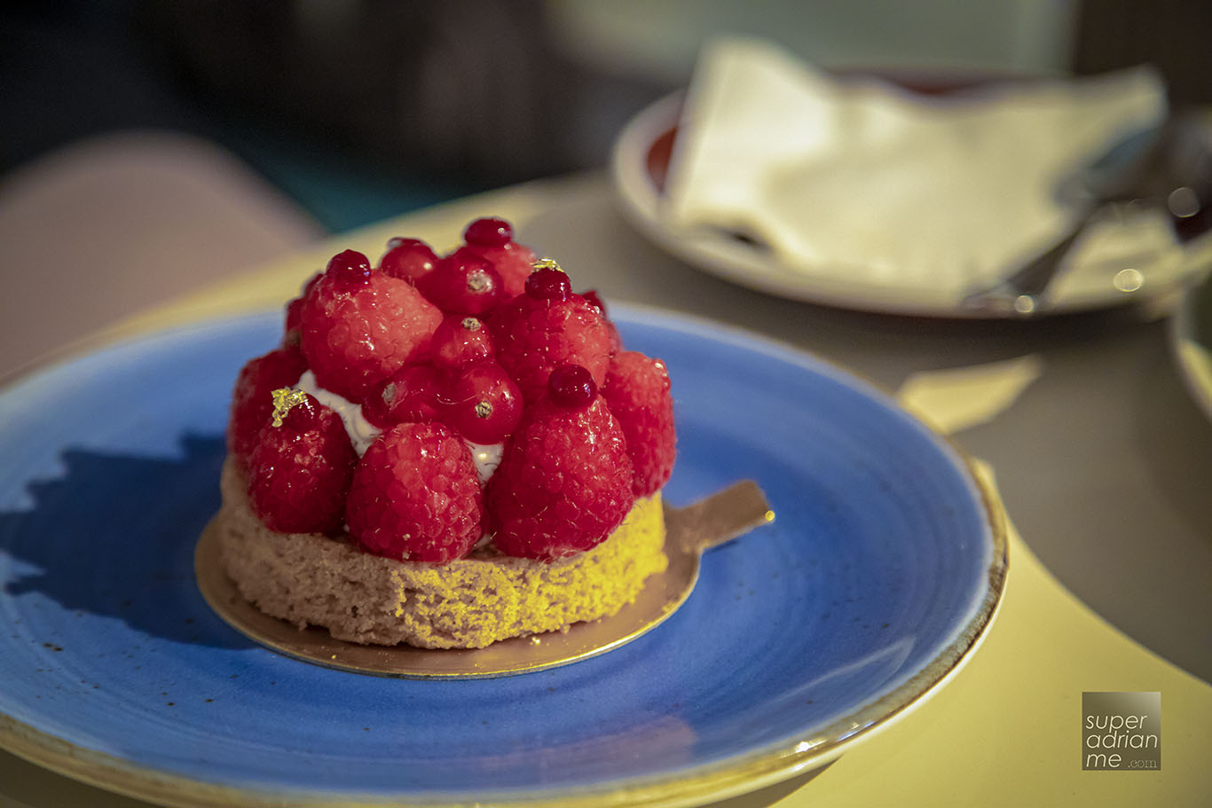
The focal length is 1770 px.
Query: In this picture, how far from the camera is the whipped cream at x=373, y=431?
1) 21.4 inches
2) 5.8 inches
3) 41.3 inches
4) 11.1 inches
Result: 4
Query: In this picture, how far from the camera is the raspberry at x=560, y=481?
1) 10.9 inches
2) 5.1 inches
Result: 1
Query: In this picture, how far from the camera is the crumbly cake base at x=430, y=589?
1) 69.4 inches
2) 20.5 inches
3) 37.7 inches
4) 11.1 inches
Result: 4
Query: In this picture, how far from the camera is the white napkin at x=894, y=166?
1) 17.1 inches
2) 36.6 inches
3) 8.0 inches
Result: 1
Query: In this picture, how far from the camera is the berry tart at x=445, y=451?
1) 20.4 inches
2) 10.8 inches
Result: 2
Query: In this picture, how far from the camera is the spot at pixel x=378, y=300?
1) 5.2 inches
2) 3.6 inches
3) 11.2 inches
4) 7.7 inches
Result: 3
